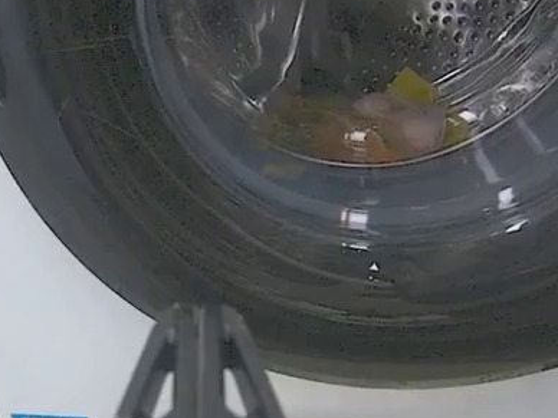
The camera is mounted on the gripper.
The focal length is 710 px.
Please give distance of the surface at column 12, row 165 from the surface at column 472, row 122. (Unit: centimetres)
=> 29.3 cm
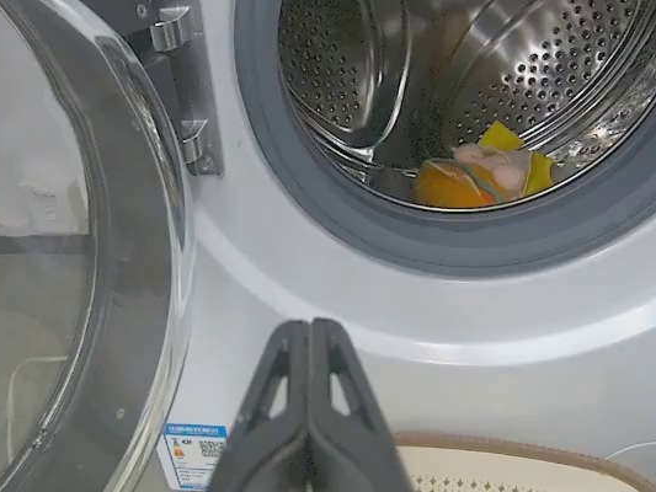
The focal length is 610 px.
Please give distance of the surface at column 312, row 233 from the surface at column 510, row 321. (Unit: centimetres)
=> 18.2 cm
